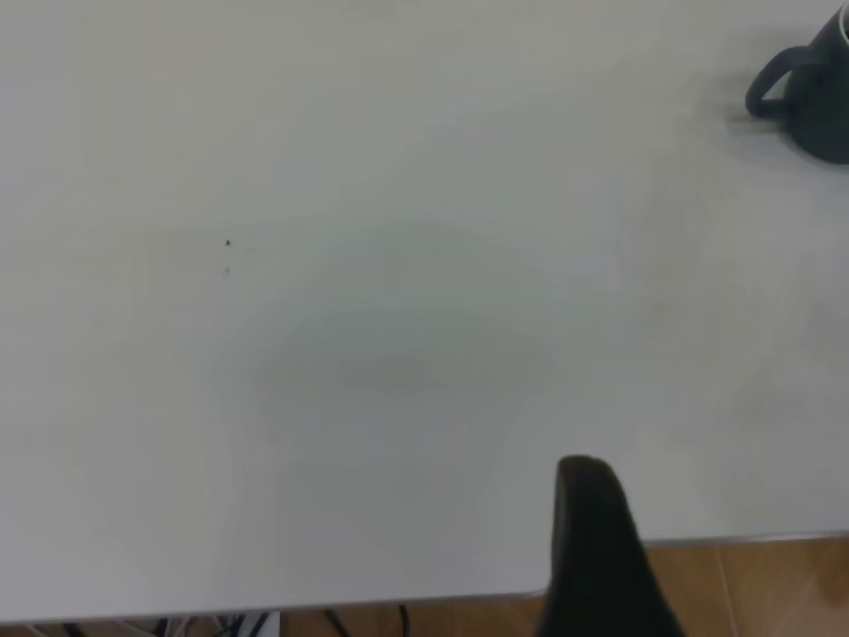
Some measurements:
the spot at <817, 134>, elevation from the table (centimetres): 2
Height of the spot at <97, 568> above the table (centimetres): 0
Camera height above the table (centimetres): 47
